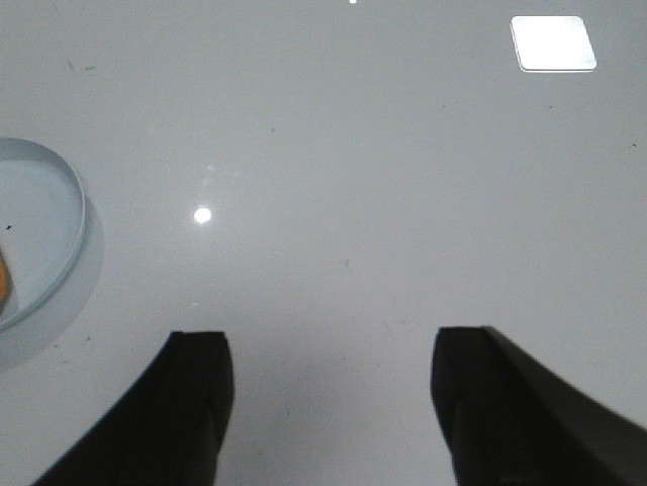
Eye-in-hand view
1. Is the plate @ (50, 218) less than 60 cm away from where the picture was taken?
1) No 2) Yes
2
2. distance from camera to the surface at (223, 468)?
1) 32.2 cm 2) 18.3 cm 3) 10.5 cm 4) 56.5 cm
1
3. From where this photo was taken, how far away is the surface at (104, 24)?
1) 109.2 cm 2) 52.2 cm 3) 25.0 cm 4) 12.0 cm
2
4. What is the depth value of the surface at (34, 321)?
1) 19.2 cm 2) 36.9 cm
2
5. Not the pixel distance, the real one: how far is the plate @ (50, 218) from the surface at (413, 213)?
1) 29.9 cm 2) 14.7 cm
1
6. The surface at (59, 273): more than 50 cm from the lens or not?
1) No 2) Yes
1
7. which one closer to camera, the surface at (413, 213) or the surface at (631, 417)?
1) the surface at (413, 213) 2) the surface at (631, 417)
2
